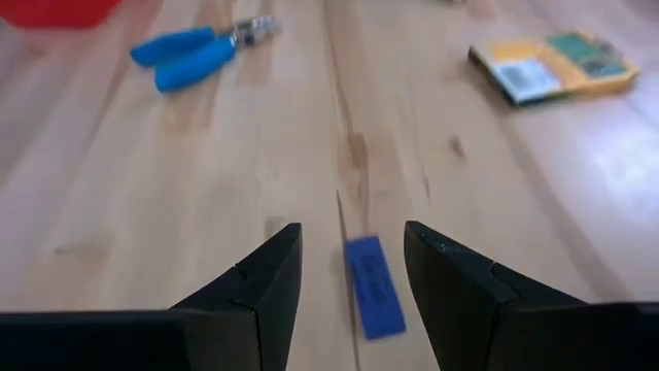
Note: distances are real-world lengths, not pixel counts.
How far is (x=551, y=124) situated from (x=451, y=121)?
71mm

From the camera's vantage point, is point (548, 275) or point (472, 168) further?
point (472, 168)

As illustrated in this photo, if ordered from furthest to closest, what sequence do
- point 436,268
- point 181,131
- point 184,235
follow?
point 181,131
point 184,235
point 436,268

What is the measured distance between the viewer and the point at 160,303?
173mm

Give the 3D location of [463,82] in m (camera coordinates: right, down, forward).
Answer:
(0.111, -0.081, 0.272)

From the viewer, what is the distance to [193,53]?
12.10 inches

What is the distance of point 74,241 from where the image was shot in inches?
7.76

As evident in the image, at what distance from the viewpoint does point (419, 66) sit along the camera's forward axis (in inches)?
11.35

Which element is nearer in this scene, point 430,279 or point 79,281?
point 430,279

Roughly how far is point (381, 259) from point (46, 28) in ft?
1.393

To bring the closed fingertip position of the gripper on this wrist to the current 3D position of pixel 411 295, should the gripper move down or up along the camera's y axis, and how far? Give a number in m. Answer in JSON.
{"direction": "down", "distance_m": 0.039}

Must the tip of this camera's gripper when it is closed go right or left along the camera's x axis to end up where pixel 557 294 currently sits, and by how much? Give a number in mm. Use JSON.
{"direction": "right", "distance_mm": 34}

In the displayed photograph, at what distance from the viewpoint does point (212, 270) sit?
18.3cm

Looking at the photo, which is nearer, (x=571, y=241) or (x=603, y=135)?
(x=571, y=241)

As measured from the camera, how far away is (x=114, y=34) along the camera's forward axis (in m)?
0.344

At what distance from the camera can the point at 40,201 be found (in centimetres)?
21.6

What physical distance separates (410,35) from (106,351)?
341 millimetres

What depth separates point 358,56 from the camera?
0.302 m

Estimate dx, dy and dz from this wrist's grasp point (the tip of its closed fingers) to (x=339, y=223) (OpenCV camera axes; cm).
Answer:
(-0.4, 0.5, 8.9)

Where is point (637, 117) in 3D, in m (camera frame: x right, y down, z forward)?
(0.224, -0.047, 0.240)

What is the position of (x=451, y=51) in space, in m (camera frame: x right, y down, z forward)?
(0.111, -0.119, 0.300)

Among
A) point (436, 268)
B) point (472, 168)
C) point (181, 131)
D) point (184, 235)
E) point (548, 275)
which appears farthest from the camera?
point (181, 131)

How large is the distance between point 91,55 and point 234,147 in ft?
0.682

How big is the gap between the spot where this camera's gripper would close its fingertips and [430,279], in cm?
2.7

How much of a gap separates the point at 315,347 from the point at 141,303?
94 millimetres

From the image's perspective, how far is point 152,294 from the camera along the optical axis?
17.6cm

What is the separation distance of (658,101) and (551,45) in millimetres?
87
